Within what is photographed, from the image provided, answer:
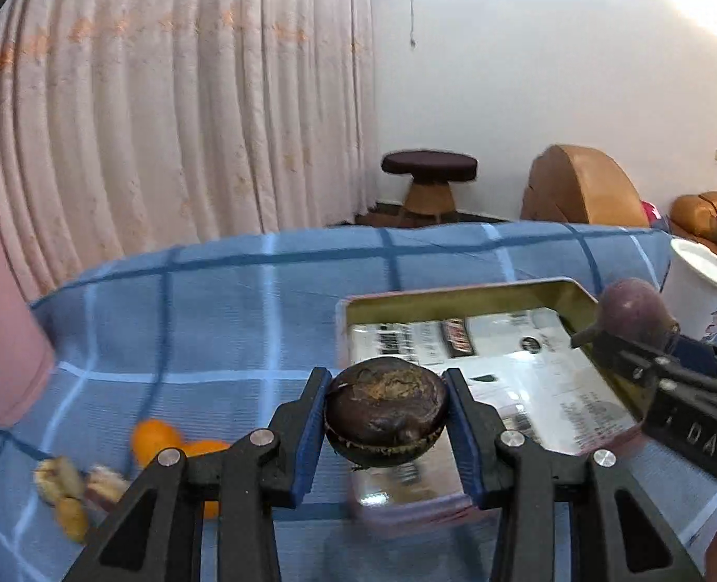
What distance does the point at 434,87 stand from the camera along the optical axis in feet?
6.430

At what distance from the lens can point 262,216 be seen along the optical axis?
1.399 metres

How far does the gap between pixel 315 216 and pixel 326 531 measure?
1.841 metres

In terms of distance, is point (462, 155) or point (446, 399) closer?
point (446, 399)

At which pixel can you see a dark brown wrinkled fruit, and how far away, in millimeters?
(385,419), 91 millimeters

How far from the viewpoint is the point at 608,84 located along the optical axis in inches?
54.19

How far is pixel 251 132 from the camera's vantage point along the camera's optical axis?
1.187 meters

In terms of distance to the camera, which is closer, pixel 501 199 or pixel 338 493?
pixel 338 493

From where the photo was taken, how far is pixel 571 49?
1.365m

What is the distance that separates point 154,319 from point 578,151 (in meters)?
1.493

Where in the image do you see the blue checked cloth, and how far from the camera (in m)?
[214, 311], 0.255 m

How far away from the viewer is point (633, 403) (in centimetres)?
15.6

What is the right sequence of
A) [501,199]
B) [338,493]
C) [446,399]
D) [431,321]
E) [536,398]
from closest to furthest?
[446,399] → [338,493] → [536,398] → [431,321] → [501,199]

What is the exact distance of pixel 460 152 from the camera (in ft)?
7.139

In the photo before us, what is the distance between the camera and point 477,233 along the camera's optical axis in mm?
288

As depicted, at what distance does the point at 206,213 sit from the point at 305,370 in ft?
3.697

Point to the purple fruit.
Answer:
[633, 314]

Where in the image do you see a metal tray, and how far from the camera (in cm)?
(485, 295), 23.7 cm

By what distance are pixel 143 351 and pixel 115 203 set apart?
0.851 meters

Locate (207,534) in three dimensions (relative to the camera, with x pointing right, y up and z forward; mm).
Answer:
(-85, -129, 121)

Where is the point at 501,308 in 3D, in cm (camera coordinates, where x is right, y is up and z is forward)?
(11.8, -1.5, 24.8)

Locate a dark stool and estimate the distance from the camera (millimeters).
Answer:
(429, 181), 1871 millimeters
